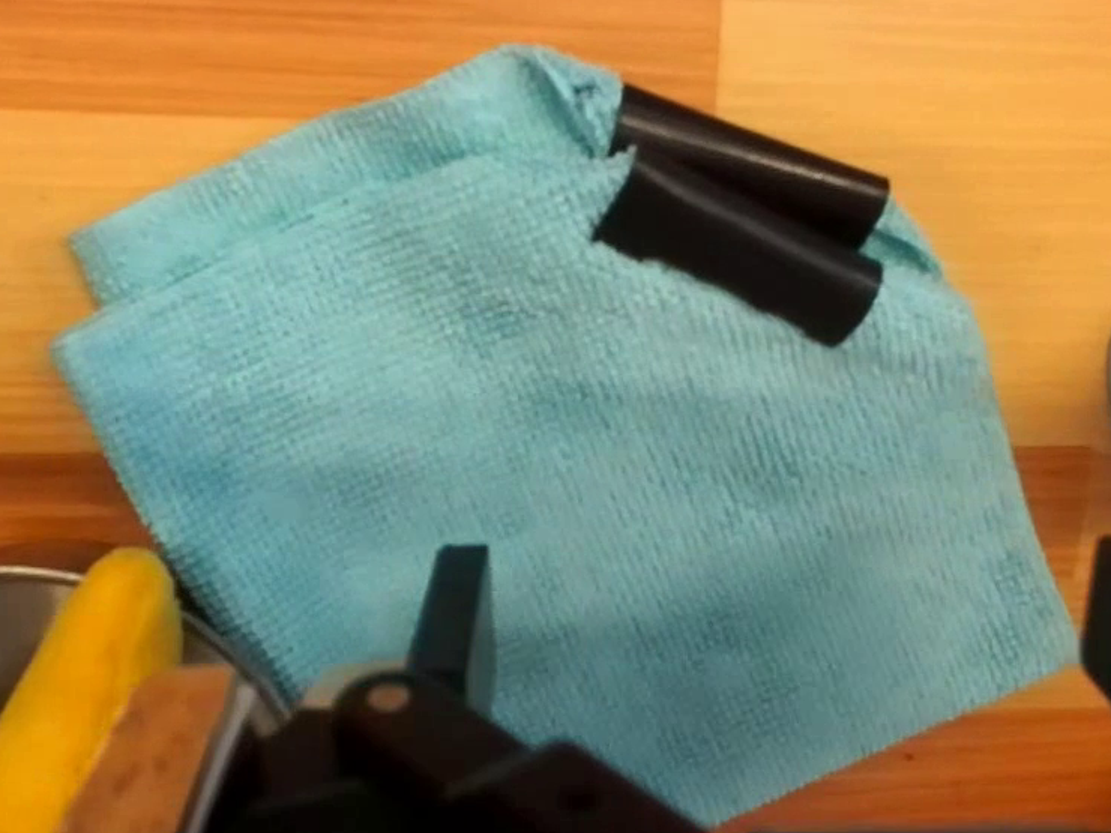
To place the yellow vegetable at the black double clip-like strip, the robot would have to move it horizontally to the right in the image.
The vertical direction in the picture that takes the black double clip-like strip to the yellow vegetable is down.
